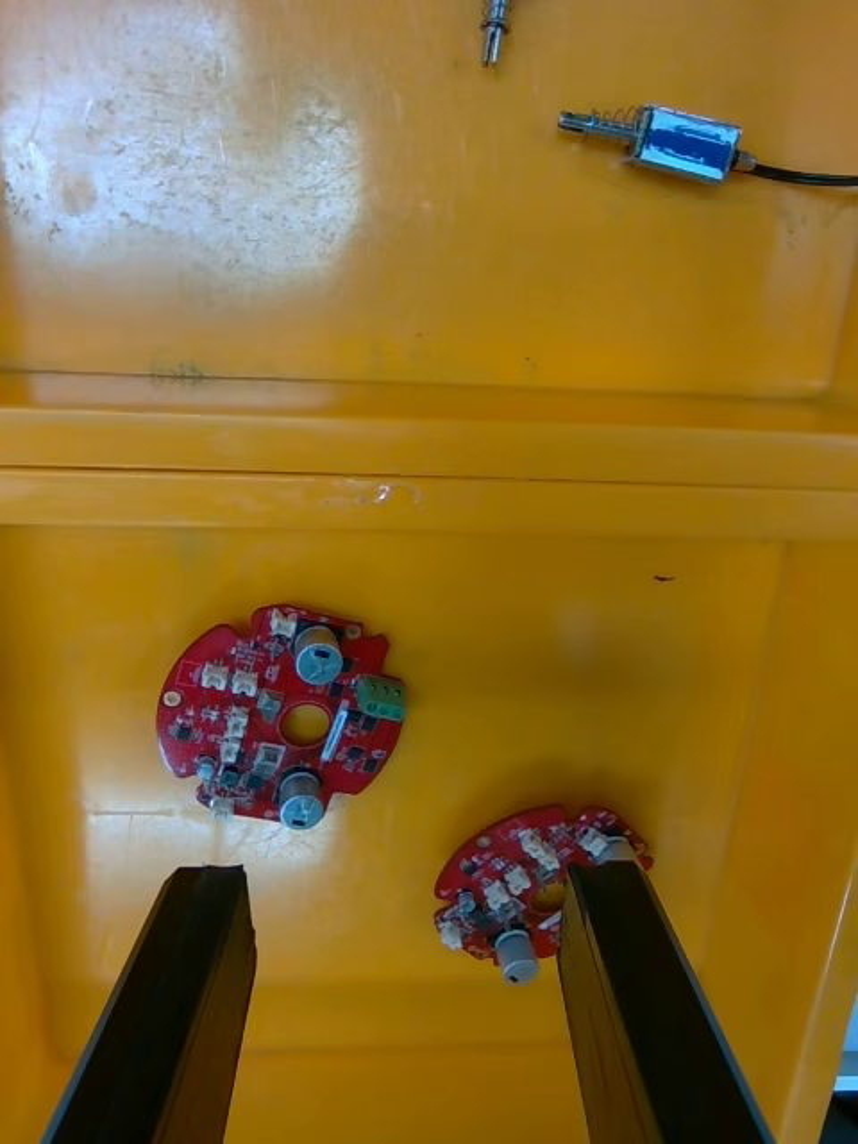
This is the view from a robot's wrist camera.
- the metal cylinder at pixel (x=299, y=799) real width: 1.5 cm.
